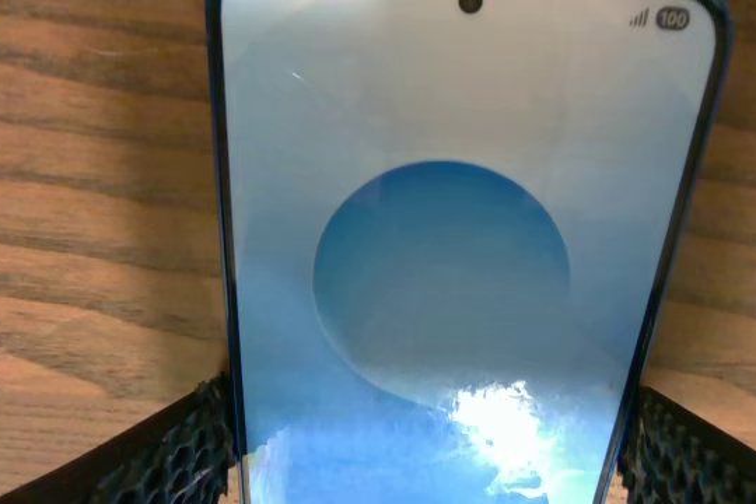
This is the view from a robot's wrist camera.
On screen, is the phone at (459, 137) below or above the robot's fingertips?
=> above
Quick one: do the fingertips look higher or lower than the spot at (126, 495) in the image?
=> higher
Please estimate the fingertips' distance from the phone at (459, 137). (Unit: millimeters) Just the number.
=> 58
